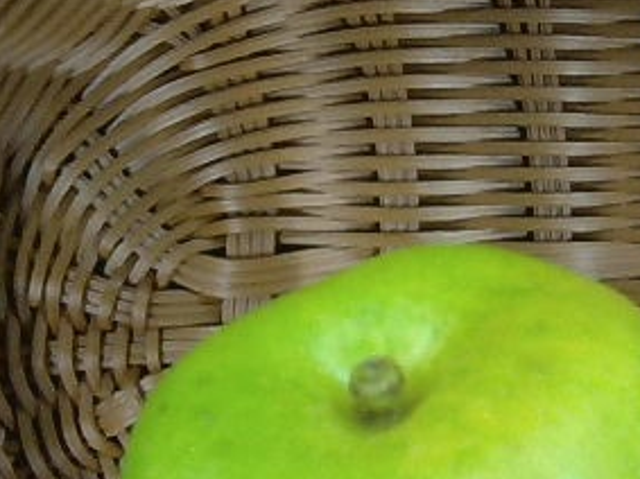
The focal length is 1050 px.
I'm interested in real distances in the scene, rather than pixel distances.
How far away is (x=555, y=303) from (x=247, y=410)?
43mm

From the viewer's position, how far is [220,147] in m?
0.225

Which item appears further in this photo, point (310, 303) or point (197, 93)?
point (197, 93)

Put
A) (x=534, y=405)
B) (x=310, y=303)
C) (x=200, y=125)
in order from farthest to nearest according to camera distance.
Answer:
1. (x=200, y=125)
2. (x=310, y=303)
3. (x=534, y=405)

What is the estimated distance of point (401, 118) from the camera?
0.224 metres

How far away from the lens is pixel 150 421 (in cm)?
14.2

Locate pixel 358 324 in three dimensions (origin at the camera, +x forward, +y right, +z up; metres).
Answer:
(0.141, 0.005, -0.011)

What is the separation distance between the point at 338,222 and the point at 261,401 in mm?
99

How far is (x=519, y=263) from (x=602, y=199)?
89 mm

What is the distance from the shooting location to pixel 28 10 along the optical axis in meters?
0.189

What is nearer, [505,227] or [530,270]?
[530,270]

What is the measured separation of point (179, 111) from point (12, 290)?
2.11 inches

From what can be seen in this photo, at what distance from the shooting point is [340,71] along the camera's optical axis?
0.734ft

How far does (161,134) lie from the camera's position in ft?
0.736

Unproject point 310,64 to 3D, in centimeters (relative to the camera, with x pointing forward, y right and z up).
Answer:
(22.3, -0.2, 3.8)

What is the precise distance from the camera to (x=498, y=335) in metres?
0.135

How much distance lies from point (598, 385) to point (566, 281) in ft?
0.069

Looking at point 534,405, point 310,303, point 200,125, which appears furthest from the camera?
point 200,125

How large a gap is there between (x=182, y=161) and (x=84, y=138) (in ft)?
0.069

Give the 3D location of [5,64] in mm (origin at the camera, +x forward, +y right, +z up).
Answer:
(198, -60, 33)

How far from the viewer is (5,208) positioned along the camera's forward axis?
22.7 centimetres

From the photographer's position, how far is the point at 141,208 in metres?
0.226
